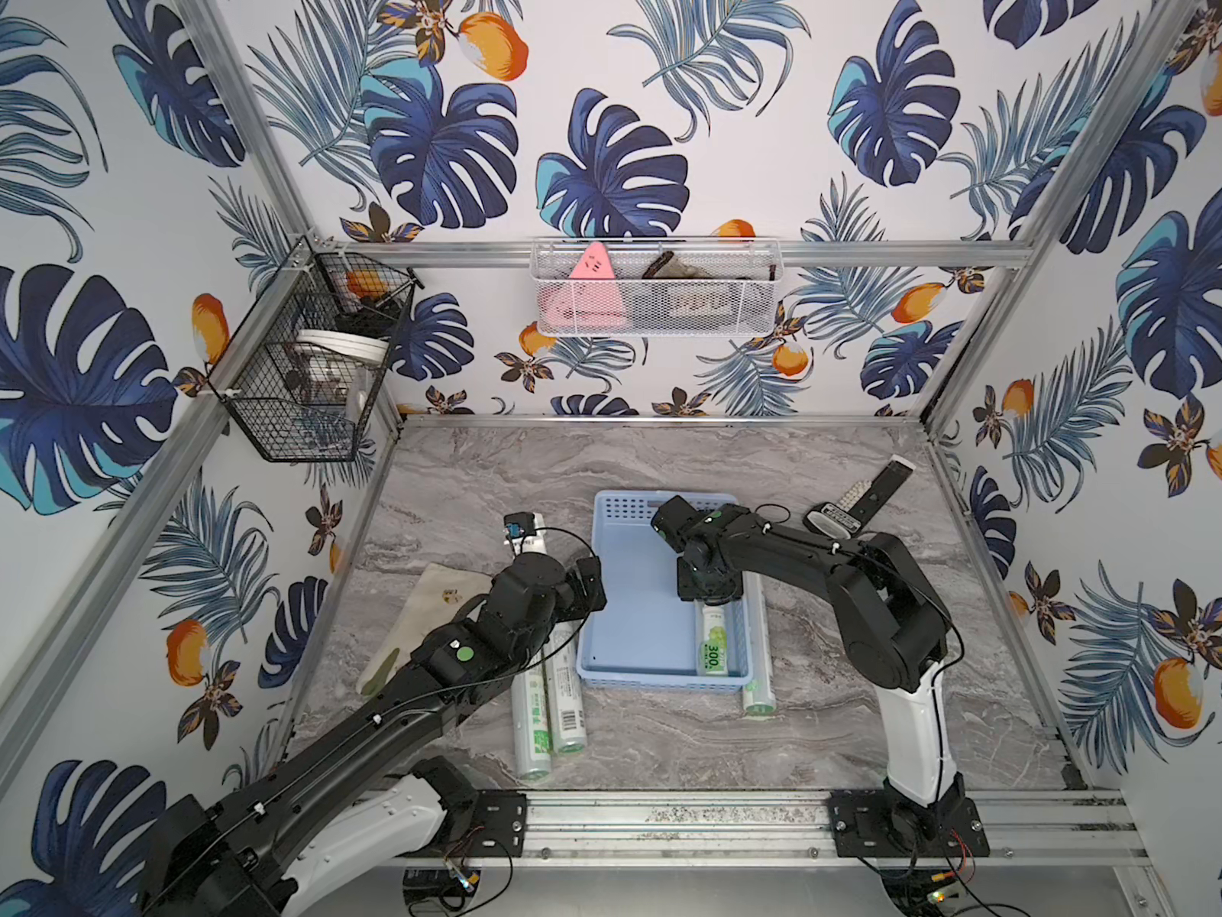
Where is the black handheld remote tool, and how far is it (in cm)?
(862, 499), 110.0 cm
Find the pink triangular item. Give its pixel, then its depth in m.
(587, 298), 0.883 m
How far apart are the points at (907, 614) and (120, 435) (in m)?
0.84
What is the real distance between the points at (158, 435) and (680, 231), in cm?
78.3
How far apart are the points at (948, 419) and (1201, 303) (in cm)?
54.7
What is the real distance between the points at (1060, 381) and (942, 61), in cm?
50.2
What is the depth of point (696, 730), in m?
0.84
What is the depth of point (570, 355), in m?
1.16
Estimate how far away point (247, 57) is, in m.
0.75
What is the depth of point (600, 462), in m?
1.16
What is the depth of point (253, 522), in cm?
83.1
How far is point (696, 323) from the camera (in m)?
0.92
